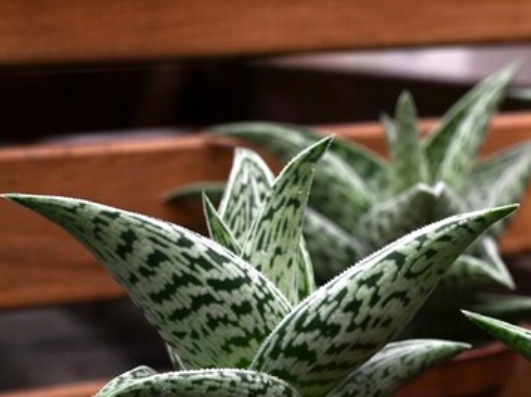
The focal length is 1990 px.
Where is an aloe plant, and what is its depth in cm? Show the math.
Position in the image: (264, 326)
Endpoints: (9, 197), (464, 344)
Size in the image = √((464 - 9)² + (344 - 197)²) = 478 px
True size ≈ 14.5 cm
Depth = focal length × true size / size in the image = 1990 × 14.5 / 478 = 60.4 cm
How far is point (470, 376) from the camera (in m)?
0.811
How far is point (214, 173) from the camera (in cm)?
87.3
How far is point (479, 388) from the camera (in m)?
0.817
